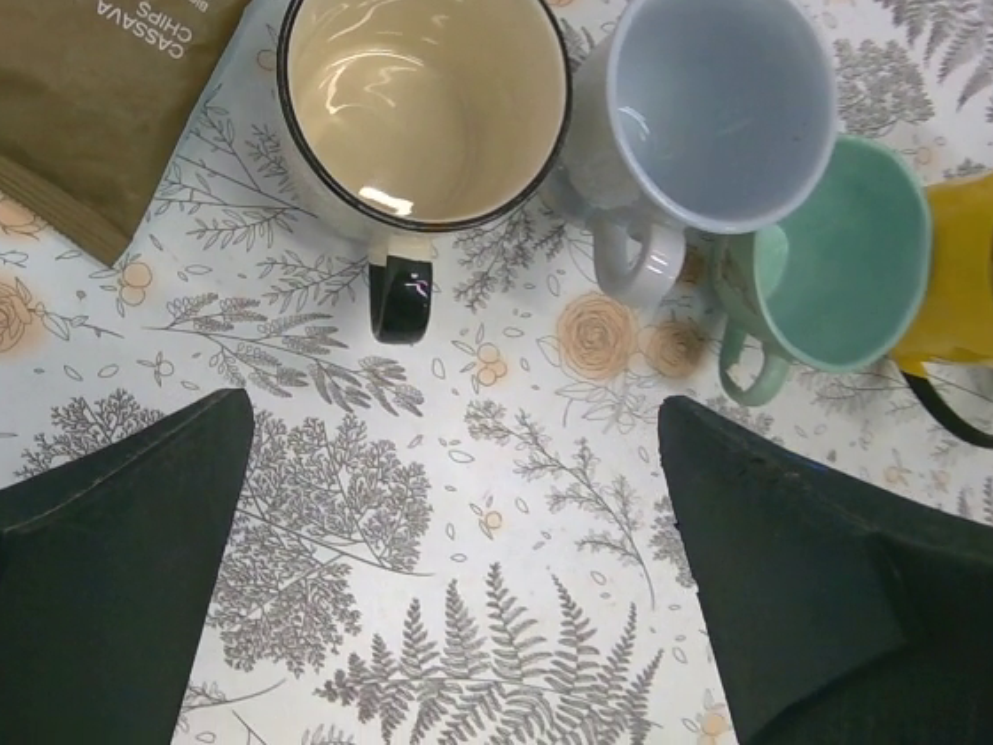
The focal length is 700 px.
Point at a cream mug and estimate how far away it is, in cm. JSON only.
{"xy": [424, 71], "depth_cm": 26.7}
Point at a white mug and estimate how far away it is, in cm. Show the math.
Location: (704, 110)
Endpoints: (557, 208), (814, 31)
Span in the image = sqrt((814 - 557)**2 + (208 - 31)**2) = 312 px
Real span ~ 11.8 cm
Distance from the camera = focal length * real span / span in the image = 700 * 11.8 / 312 = 26.5 cm
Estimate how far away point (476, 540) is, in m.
0.30
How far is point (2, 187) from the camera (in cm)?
24.3
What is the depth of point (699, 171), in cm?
26.1
